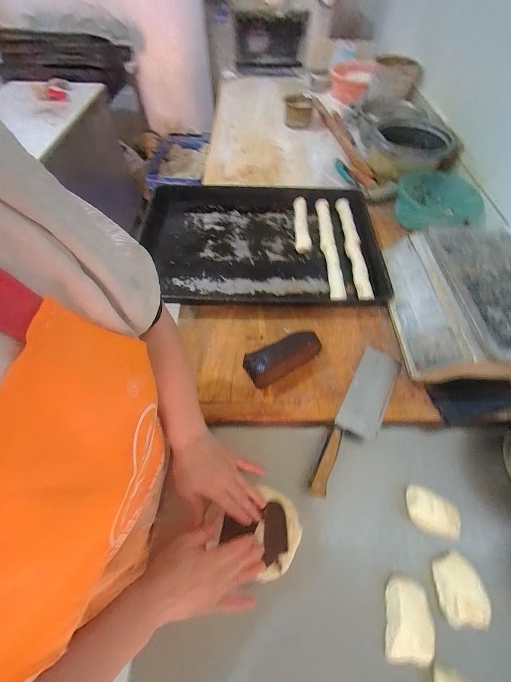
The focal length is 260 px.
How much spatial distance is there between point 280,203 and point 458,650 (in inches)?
48.55

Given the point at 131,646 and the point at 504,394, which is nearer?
the point at 131,646

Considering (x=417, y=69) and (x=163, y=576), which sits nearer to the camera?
(x=163, y=576)

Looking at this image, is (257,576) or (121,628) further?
(257,576)

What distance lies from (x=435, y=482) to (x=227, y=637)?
0.436 metres

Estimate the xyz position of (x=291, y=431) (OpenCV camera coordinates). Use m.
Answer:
(0.073, 0.185, 0.527)

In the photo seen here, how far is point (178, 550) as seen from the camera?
0.349 meters

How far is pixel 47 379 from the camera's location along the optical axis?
178mm

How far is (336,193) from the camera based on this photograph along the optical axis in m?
0.865

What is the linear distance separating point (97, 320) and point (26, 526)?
0.493 ft

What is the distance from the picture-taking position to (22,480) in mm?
159

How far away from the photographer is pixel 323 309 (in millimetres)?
600

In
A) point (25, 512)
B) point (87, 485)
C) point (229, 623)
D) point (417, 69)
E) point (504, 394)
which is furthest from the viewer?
point (417, 69)

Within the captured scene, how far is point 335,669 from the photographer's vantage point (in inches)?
14.22

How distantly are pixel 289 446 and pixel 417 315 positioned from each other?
37.9 centimetres

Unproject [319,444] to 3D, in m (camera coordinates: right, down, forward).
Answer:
(0.126, 0.206, 0.513)

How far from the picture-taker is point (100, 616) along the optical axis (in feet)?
0.952

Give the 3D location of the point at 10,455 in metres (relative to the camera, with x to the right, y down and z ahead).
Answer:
(-0.147, 0.068, 0.155)

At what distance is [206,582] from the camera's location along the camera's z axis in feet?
1.106

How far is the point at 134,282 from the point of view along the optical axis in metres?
0.252

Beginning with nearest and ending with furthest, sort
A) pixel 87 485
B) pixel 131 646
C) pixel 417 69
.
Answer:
1. pixel 87 485
2. pixel 131 646
3. pixel 417 69

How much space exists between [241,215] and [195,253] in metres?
0.206

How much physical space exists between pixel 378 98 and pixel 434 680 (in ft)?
7.132
